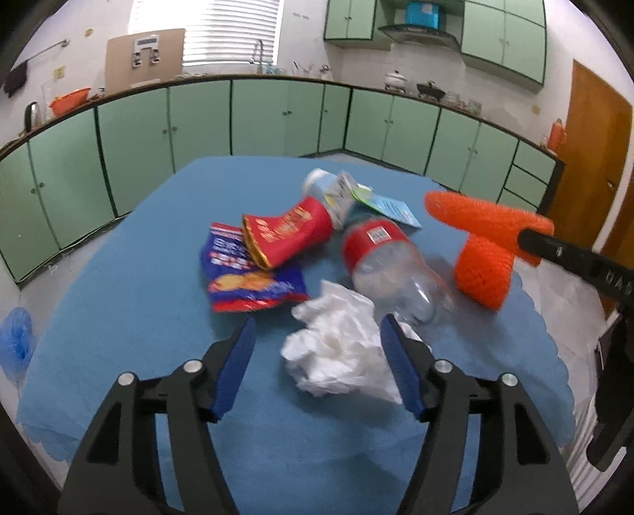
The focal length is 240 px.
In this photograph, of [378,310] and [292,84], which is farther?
[292,84]

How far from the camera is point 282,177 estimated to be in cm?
41.0

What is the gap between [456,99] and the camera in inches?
60.74

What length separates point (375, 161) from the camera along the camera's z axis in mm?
2303

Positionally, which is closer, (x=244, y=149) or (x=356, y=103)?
(x=244, y=149)

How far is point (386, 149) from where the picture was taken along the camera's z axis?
2.148 metres

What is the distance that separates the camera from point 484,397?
0.059 m

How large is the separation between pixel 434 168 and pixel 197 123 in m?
1.936

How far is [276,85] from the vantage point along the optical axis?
1420mm

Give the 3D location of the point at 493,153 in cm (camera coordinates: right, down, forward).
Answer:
(143.1, -87.9, 148.3)

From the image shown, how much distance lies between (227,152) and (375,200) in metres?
1.549

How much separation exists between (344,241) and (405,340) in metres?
0.131

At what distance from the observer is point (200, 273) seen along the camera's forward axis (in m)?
0.215

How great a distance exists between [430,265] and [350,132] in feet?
8.107

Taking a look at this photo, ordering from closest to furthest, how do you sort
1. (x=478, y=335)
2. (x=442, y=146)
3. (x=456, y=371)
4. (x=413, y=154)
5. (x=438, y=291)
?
(x=456, y=371) → (x=438, y=291) → (x=478, y=335) → (x=442, y=146) → (x=413, y=154)

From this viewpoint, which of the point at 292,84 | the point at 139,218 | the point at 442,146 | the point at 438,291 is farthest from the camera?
the point at 442,146

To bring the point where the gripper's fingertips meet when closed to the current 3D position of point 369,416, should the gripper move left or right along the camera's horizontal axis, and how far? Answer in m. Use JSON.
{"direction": "right", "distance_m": 0.033}

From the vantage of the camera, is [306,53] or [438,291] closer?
[438,291]

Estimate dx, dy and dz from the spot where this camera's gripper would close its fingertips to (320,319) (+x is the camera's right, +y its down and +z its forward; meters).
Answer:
(0.001, 0.002, 0.015)

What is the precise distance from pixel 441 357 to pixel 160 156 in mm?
1564

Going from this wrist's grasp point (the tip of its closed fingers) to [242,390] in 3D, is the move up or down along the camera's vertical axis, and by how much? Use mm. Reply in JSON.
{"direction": "down", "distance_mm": 51}

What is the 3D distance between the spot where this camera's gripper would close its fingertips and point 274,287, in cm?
6.8

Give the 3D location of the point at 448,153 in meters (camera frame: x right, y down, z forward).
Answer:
(1.130, -0.928, 1.764)

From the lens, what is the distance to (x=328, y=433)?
0.121 meters

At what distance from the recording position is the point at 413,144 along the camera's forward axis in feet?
6.396

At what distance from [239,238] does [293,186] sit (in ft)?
0.555

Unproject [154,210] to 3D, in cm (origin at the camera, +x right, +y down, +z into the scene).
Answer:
(-24.8, -7.5, 30.1)
